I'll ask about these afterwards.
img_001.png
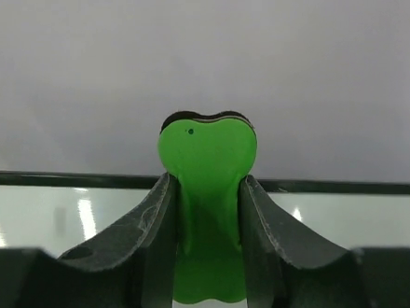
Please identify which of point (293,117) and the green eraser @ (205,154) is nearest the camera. The green eraser @ (205,154)
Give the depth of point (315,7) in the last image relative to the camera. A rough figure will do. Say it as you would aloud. Eighteen centimetres
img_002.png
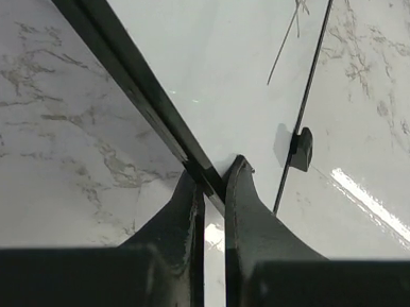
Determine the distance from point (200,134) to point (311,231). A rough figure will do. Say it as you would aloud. Seventeen centimetres
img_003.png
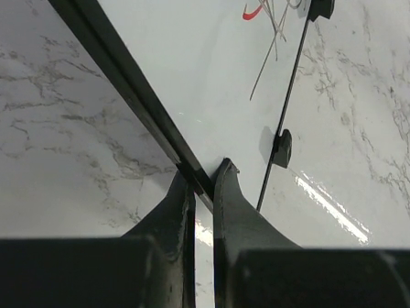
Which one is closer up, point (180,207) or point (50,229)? Point (180,207)
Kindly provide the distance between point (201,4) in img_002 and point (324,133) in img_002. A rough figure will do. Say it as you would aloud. Nineteen centimetres
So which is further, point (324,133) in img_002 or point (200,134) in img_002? Point (324,133) in img_002
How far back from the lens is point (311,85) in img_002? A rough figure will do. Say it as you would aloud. Twenty-eight centimetres
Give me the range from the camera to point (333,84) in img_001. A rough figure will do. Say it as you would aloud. Twenty-one centimetres
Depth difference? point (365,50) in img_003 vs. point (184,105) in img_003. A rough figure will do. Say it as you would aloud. Twenty-four centimetres
